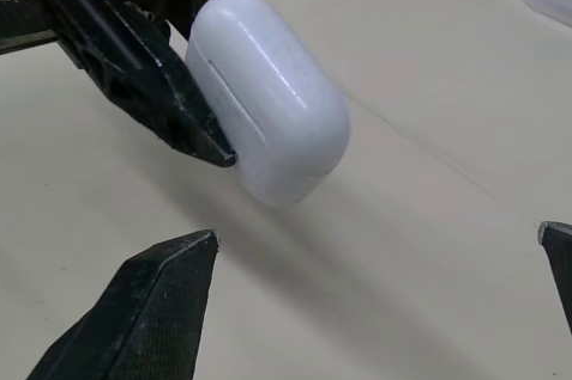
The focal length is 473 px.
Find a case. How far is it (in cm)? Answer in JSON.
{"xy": [268, 93], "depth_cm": 11.7}
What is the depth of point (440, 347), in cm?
22.6
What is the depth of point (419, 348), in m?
0.23
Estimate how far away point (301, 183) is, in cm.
12.5
